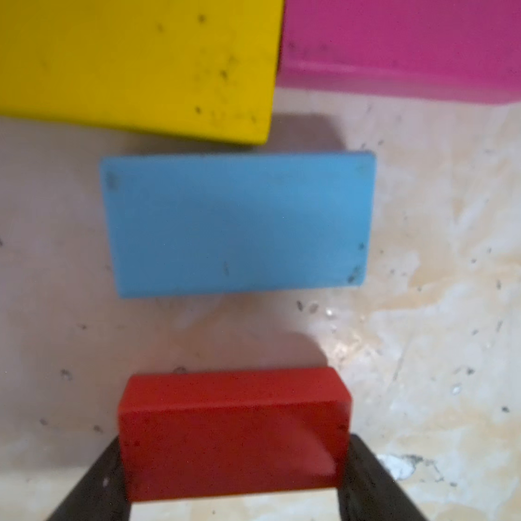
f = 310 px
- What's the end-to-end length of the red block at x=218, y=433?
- roughly 6.0 cm
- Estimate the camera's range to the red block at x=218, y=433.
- roughly 8.1 cm
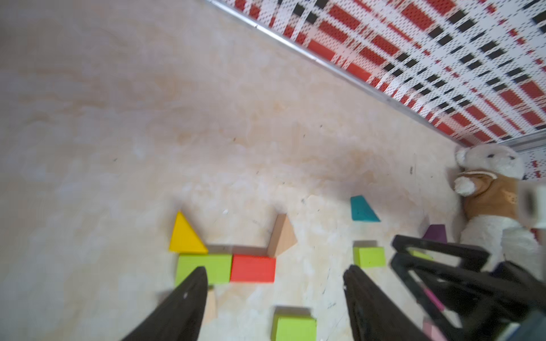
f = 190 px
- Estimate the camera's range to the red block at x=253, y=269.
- roughly 24.5 cm
